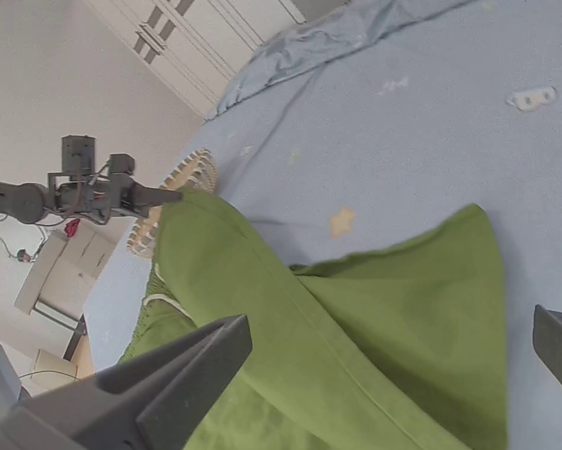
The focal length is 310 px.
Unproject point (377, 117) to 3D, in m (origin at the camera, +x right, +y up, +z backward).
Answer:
(0.129, 0.149, -0.398)

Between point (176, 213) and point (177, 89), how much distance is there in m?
2.281

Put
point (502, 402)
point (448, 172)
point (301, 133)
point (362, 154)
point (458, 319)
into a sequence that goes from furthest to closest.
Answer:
1. point (301, 133)
2. point (362, 154)
3. point (448, 172)
4. point (458, 319)
5. point (502, 402)

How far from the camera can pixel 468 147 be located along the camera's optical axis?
248 millimetres

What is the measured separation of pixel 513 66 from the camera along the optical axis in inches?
9.74

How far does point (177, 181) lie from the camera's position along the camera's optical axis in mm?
810

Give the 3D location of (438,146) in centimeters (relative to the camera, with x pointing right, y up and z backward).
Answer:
(15.8, 7.8, -28.0)

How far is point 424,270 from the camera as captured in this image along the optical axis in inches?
8.29

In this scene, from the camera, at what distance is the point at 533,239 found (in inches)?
6.51

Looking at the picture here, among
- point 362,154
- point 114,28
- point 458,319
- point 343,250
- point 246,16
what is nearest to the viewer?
point 458,319

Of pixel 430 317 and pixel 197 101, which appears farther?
pixel 197 101

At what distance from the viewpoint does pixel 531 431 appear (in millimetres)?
118

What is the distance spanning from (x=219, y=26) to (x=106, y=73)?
4.870 feet

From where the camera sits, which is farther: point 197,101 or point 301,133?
point 197,101

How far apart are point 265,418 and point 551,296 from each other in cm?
24.6

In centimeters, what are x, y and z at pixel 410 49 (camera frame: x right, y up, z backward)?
(20.9, 30.1, -44.2)

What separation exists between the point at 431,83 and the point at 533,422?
1.265 feet

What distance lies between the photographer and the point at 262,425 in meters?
0.259

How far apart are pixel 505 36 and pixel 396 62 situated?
0.656 feet

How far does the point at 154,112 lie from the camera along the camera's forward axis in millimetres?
2692

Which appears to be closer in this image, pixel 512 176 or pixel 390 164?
pixel 512 176

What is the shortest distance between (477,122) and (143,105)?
294.8 cm

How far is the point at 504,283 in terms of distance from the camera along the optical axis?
0.170m
